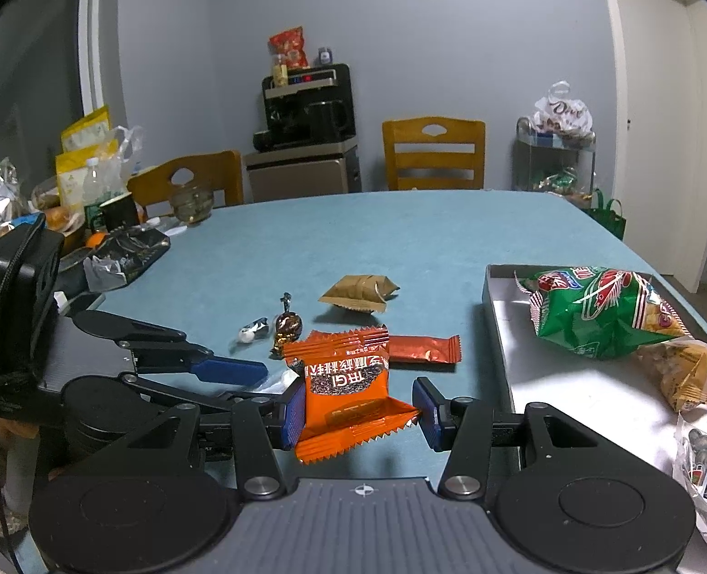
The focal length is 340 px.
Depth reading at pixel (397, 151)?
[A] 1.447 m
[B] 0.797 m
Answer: [A] 1.447 m
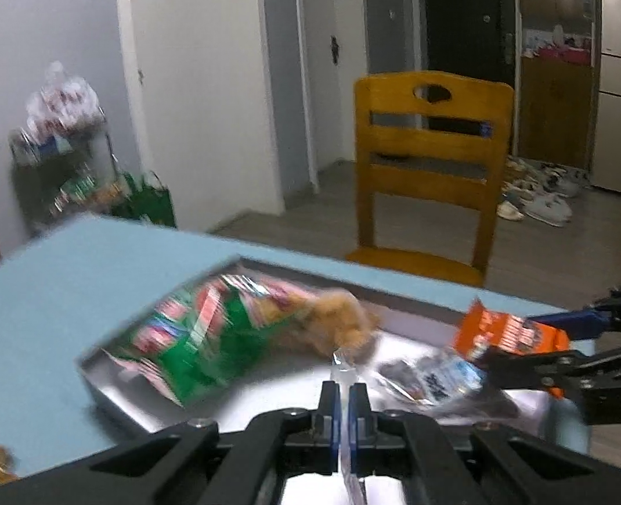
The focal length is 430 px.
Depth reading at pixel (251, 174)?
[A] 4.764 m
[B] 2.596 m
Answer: [B] 2.596 m
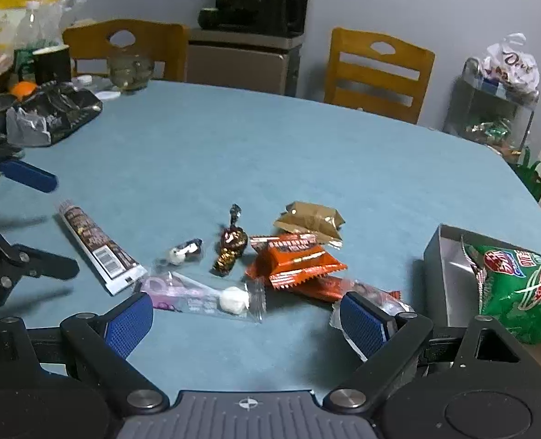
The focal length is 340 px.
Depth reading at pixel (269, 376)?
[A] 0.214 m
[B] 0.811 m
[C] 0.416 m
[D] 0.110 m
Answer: [A] 0.214 m
